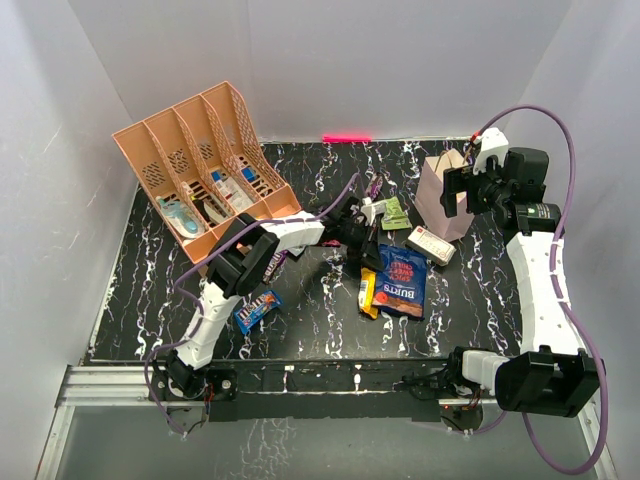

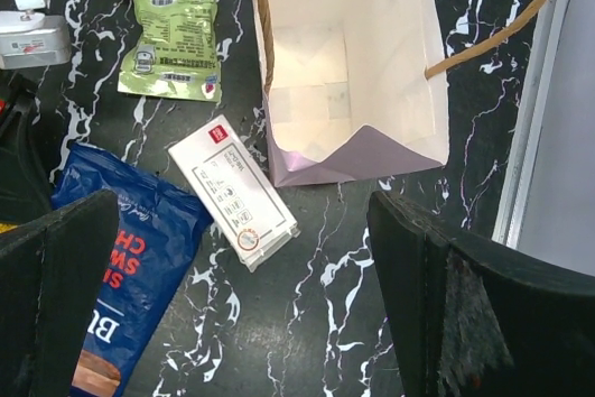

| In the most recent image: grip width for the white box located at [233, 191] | 0.054 metres |
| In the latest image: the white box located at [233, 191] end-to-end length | 0.119 metres |
